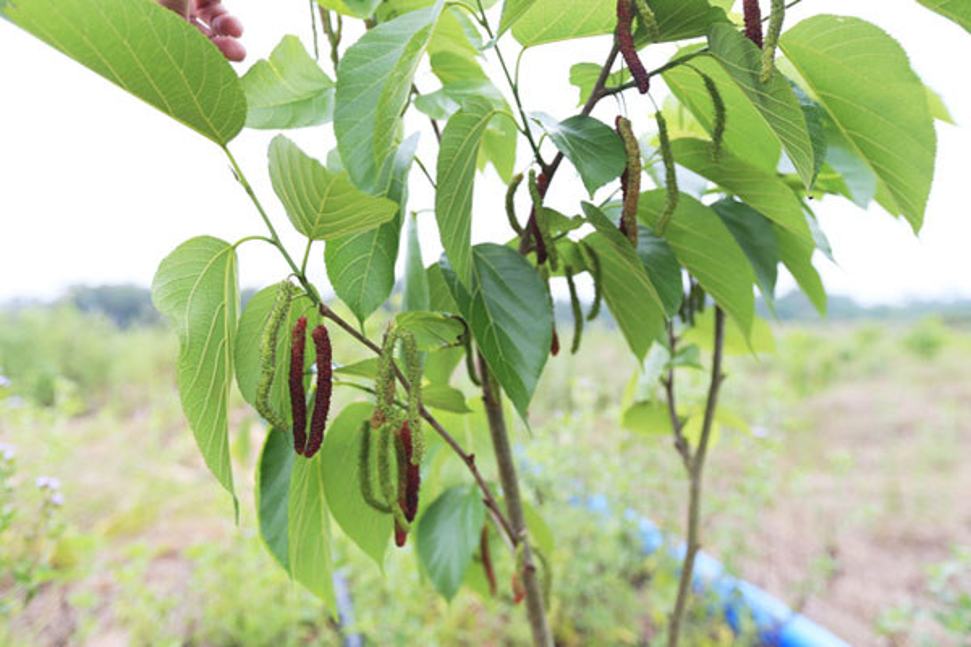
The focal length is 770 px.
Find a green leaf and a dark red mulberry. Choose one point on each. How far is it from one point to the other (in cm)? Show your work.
Green leaf: at (204, 340), depth: about 44.2 cm
Dark red mulberry: at (298, 385), depth: about 43.0 cm
Gap across the image: about 6.2 cm
Depth gap = 44.2 - 43.0 = 1.2 cm
Total distance = sqrt(gap across the image^2 + depth gap^2) = sqrt(6.2^2 + 1.2^2) = 6.3 cm
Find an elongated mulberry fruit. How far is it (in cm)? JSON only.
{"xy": [272, 356], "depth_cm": 42.4}
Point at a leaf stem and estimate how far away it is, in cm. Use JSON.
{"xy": [271, 227], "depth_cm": 44.8}
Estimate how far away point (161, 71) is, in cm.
38.5
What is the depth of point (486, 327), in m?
0.489
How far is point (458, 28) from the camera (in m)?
0.568
